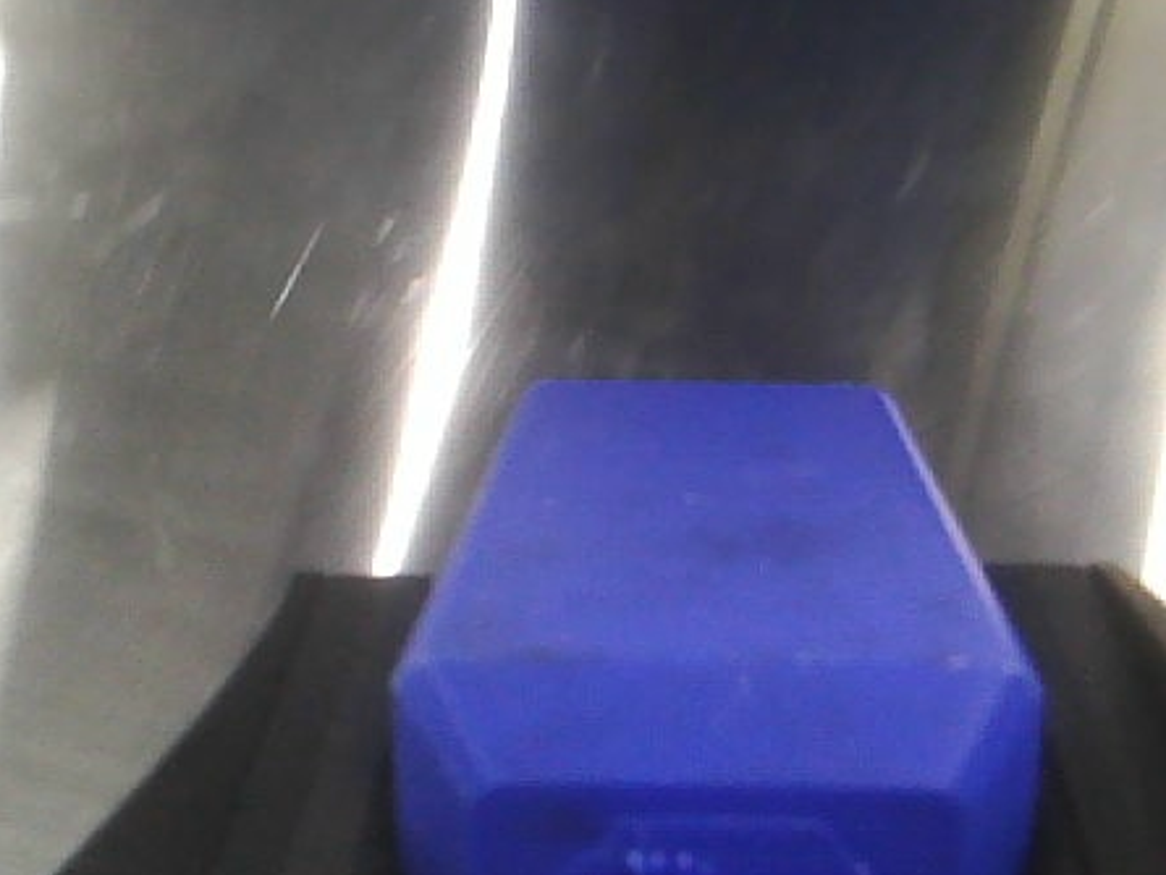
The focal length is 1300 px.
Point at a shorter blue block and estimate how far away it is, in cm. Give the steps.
Pixel: (716, 690)
Edges: (396, 679), (1033, 679)
Span in pixels = 1033 - 396 = 637 px
Physical span: about 3.8 cm
Distance = focal length * physical span / span in pixels = 1300 * 3.8 / 637 = 7.8 cm
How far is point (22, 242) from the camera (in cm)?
28.4
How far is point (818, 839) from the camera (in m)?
0.072
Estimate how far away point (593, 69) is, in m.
0.309
